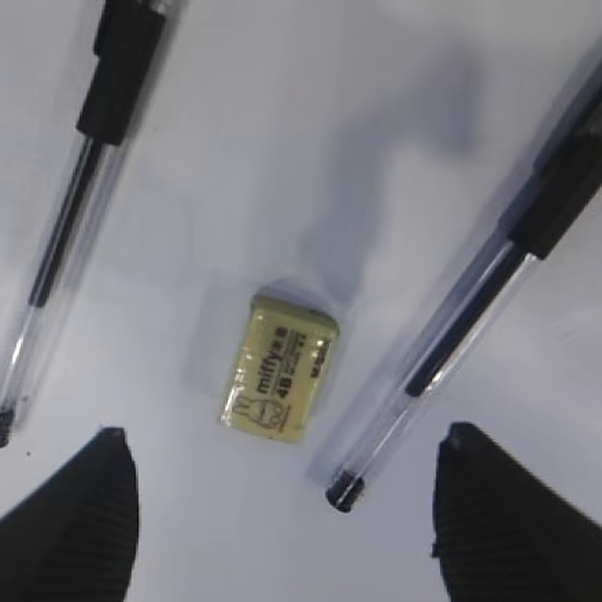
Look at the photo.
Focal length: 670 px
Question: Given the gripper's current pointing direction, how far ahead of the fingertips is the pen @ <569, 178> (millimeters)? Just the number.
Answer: 51

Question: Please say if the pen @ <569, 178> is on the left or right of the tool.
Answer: right

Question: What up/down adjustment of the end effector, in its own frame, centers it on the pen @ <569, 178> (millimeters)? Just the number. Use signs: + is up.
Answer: 35

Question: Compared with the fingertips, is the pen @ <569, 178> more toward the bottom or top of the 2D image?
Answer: top

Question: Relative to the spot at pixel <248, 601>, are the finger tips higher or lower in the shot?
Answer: higher

